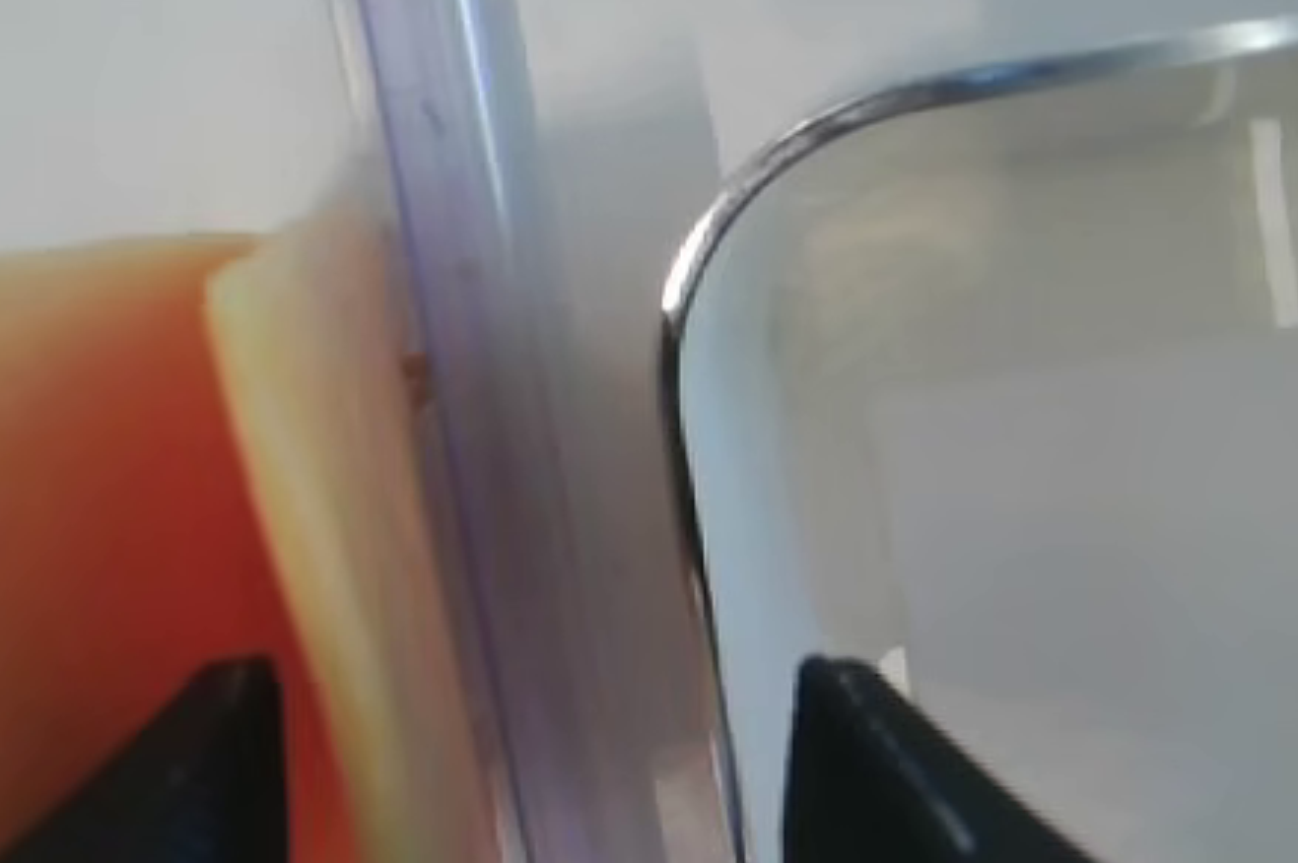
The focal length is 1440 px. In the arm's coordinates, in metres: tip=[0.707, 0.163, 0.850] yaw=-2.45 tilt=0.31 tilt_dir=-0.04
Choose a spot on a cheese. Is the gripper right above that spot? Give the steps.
Cheese: pixel (22, 713)
Where the gripper would land: (535, 716)
Offset right in the picture ≈ -0.034 m
Offset up in the picture ≈ 0.006 m
Picture right, in the arm's axes = (cos(yaw), sin(yaw)) = (cos(-2.45), sin(-2.45)) = (-0.770, -0.638)
Picture up, in the arm's axes = (-sin(yaw), cos(yaw)) = (0.638, -0.770)
Move = offset right × picture right + offset up × picture up = -0.034 × (-0.770, -0.638) + 0.006 × (0.638, -0.770) = (0.030, 0.017) m
Goal = tip + move = (0.707, 0.163) + (0.030, 0.017) = (0.737, 0.180) m
Distance to move = √(0.030² + 0.017²) = 0.034 m
Lined up (within 0.02 m)? 0.034 ≥ 0.02, so no
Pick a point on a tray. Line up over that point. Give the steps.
Tray: pixel (717, 506)
Where the gripper would land: (535, 716)
Offset right in the picture ≈ 0.010 m
Offset up in the picture ≈ 0.002 m
Picture right, in the arm's axes = (cos(yaw), sin(yaw)) = (cos(-2.45), sin(-2.45)) = (-0.770, -0.638)
Picture up, in the arm's axes = (-sin(yaw), cos(yaw)) = (0.638, -0.770)
Move = offset right × picture right + offset up × picture up = 0.010 × (-0.770, -0.638) + 0.002 × (0.638, -0.770) = (-0.006, -0.008) m
Goal = tip + move = (0.707, 0.163) + (-0.006, -0.008) = (0.701, 0.155) m
Distance to move = √((-0.006)² + (-0.008)²) = 0.010 m
Lined up to begin with (within 0.02 m)? 0.010 < 0.02, so yes
